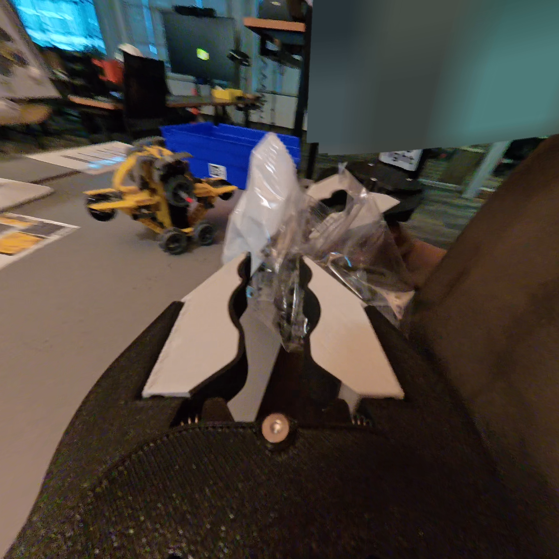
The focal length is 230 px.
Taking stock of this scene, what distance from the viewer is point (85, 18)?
4980mm

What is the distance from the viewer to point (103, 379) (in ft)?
0.22

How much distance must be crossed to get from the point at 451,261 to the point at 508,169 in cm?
606.1

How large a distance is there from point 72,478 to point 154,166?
314 millimetres

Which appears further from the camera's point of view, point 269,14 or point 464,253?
point 269,14

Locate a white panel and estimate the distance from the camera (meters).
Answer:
(266, 196), 0.140 meters

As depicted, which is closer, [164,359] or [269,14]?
[164,359]

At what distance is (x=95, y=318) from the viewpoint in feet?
0.81

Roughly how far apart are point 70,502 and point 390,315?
0.546ft

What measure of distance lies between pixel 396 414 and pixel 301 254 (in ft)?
0.32

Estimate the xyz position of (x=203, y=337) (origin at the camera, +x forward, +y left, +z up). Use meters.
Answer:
(0.079, 0.026, -0.019)

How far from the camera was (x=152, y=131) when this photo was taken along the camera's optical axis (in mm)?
2002

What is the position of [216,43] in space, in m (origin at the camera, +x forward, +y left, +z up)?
(4.785, 1.280, 4.821)

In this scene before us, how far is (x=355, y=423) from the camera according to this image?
65 mm

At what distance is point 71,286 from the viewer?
10.87 inches

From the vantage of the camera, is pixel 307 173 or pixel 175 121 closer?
pixel 307 173

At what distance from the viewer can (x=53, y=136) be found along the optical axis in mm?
3405

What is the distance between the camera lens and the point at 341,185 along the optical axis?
213mm
